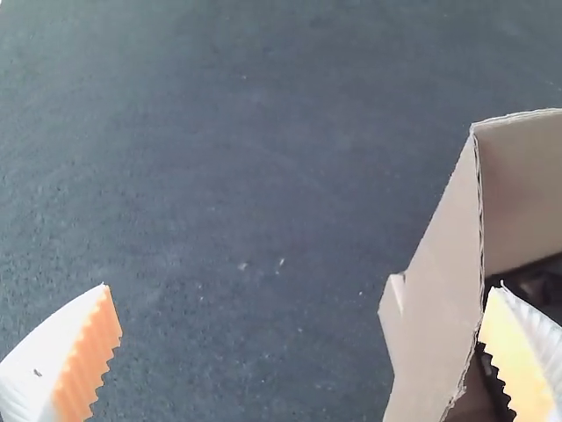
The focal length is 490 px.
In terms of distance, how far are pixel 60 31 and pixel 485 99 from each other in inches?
17.47

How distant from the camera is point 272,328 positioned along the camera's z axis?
30.7 cm

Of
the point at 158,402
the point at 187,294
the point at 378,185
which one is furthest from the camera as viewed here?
the point at 378,185

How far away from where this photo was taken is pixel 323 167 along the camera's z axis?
35.0cm

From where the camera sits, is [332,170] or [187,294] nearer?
[187,294]

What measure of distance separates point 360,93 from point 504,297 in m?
0.283

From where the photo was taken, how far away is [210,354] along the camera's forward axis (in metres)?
0.302

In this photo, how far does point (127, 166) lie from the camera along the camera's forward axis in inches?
14.17

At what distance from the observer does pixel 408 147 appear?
35.2cm

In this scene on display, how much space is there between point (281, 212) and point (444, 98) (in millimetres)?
163

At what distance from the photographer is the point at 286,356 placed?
300 mm

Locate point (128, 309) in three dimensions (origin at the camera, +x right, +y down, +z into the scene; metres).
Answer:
(-0.122, 0.063, 0.316)

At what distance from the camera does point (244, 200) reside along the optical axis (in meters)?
0.343

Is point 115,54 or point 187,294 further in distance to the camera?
point 115,54

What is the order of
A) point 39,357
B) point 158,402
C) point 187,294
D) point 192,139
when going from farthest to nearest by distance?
1. point 192,139
2. point 187,294
3. point 158,402
4. point 39,357

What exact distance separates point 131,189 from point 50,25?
0.275 meters

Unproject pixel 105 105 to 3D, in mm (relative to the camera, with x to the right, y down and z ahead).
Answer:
(-174, -100, 386)

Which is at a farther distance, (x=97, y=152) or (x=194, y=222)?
(x=97, y=152)

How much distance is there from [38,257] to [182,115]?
16.7 centimetres

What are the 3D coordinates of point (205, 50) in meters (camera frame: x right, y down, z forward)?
(-0.087, -0.151, 0.402)

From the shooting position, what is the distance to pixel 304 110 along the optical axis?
1.213 ft

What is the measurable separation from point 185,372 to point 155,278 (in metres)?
0.070

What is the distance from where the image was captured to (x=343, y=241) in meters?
0.327
